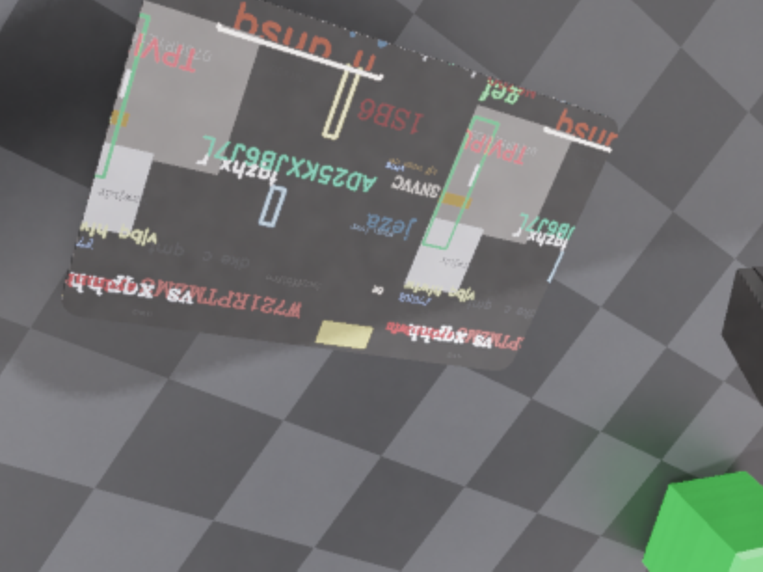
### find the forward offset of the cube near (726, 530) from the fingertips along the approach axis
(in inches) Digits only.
1.4

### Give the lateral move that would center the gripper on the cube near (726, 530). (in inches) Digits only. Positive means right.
3.4

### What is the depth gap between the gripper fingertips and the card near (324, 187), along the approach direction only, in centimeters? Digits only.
2.8

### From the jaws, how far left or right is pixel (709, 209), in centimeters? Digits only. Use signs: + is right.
7.6

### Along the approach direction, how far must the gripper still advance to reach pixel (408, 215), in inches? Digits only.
1.3

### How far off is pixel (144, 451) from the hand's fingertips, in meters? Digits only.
0.053

